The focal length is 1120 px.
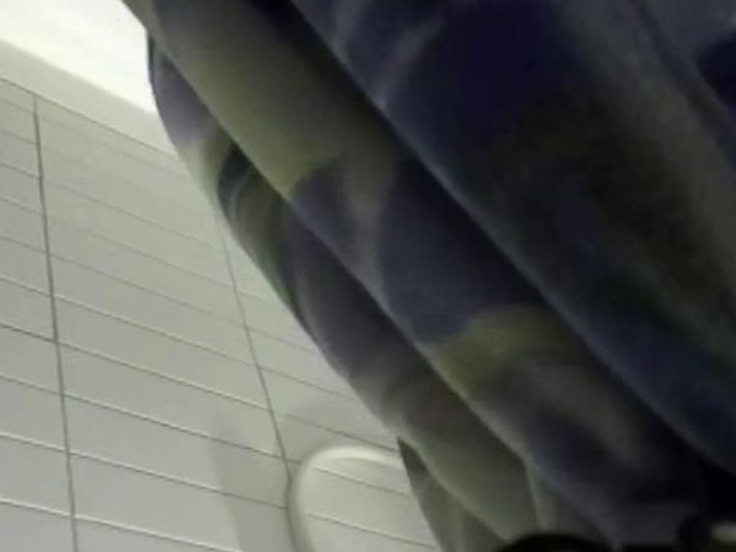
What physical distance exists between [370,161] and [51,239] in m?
1.132

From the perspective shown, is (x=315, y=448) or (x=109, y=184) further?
(x=109, y=184)

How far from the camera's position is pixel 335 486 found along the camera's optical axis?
1205 millimetres

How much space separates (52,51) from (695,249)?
1.480m

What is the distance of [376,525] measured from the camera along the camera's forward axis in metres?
1.194

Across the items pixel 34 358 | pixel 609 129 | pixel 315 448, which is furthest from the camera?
pixel 315 448

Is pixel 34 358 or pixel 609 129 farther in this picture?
pixel 34 358

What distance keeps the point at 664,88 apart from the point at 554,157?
0.066ft

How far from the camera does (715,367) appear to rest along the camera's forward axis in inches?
5.58

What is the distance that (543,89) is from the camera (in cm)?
15.4

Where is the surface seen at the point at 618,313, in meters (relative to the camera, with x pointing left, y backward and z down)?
(-0.033, -0.147, 0.005)

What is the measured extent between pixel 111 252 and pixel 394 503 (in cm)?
41.6

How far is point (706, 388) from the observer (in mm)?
141

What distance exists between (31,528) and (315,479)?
35.1cm

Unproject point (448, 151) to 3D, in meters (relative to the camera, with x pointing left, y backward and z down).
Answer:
(-0.011, -0.158, -0.017)

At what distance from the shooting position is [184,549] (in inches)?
38.72

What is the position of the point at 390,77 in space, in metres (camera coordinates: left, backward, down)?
(-0.004, -0.163, -0.028)

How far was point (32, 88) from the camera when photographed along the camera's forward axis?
1.507 m

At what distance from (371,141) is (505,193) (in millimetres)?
27

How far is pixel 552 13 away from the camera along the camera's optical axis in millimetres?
158

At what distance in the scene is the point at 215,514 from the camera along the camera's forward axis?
1047mm

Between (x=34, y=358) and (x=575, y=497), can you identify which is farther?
(x=34, y=358)

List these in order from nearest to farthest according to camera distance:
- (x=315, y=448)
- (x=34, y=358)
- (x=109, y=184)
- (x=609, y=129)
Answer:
(x=609, y=129)
(x=34, y=358)
(x=315, y=448)
(x=109, y=184)
